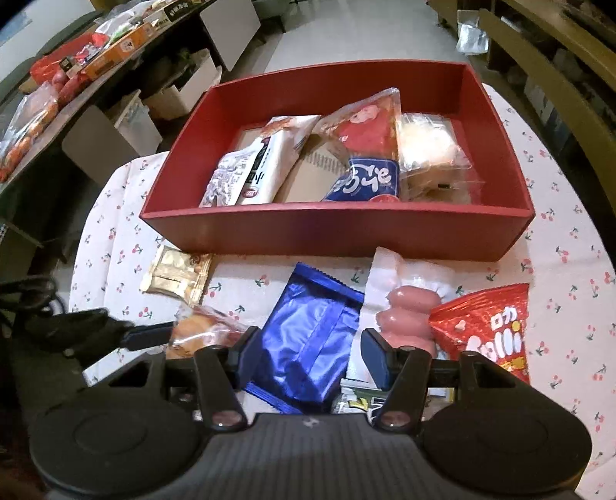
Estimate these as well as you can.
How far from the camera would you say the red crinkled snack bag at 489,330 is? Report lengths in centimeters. 15.1 cm
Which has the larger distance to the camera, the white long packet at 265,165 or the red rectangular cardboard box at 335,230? the white long packet
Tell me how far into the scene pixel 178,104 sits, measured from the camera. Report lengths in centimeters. 63.0 cm
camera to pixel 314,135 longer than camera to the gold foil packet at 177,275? yes
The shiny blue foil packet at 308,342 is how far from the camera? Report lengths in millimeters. 189 mm
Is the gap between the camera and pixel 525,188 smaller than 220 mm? yes
